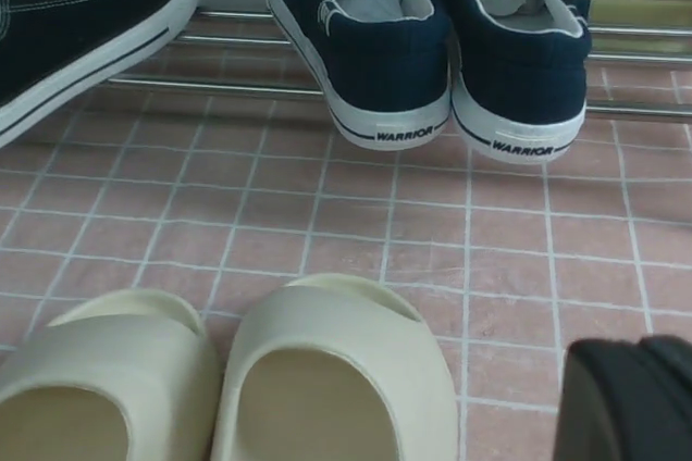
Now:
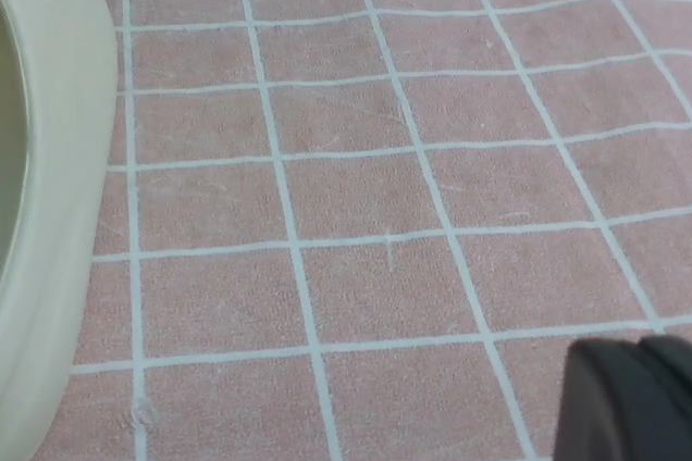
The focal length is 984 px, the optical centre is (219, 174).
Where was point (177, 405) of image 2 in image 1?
out of view
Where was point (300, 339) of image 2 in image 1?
out of view
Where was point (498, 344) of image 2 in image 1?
out of view
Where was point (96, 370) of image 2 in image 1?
out of view
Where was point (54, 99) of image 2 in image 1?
out of view
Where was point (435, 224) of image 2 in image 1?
out of view
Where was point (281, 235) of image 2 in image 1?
out of view
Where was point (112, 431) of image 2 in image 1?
out of view
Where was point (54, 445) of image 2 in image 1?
out of view
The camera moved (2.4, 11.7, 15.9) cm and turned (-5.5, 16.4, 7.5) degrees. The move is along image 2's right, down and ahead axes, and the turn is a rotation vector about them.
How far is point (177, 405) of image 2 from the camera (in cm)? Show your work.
Same point in image 1: out of view, so can't triangulate
Depth ≈ 27.0 cm
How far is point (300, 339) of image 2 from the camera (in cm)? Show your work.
Same point in image 1: out of view, so can't triangulate
Depth ≈ 28.6 cm
